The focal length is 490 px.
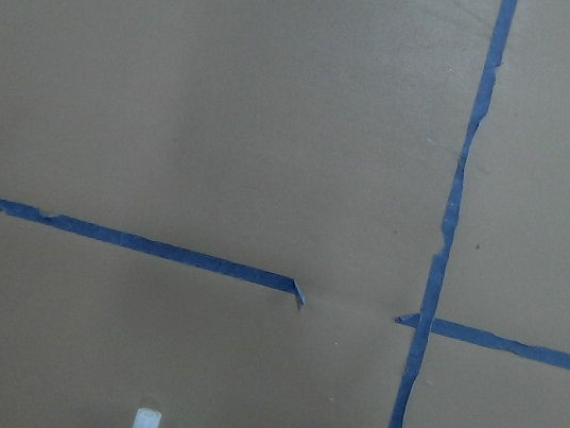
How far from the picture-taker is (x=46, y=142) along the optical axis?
34.8 cm

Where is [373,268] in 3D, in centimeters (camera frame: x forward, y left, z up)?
(32.6, -5.9, -3.6)

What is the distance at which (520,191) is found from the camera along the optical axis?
1.050 ft

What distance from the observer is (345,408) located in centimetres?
32.4

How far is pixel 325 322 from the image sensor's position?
327 millimetres

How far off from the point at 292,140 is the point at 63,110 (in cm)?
16.1

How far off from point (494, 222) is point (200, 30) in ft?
0.787

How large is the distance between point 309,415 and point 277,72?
23.2cm

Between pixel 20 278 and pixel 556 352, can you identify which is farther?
pixel 20 278

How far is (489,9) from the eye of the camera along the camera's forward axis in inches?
12.85

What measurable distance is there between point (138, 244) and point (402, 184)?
18.4cm

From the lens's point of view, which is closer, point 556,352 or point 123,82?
point 556,352

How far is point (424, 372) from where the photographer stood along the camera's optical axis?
0.321 meters

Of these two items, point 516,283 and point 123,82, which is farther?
point 123,82

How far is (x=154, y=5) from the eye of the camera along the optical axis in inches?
13.61

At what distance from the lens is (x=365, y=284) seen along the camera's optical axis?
32.6 cm

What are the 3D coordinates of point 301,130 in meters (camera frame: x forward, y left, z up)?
(0.334, -0.012, 0.057)

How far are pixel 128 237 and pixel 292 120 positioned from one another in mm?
137

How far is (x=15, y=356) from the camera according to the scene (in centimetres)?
34.3

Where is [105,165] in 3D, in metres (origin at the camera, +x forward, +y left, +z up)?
(0.344, 0.123, 0.034)

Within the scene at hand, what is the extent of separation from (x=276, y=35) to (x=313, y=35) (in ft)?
0.084
